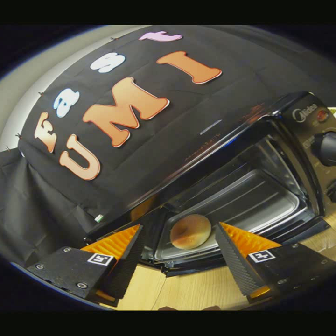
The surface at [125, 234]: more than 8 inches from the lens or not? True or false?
False
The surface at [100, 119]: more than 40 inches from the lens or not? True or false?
False
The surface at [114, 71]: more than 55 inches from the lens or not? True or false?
False
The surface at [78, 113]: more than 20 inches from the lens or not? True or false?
True
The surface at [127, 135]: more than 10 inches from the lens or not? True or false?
True
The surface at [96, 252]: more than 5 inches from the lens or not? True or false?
False
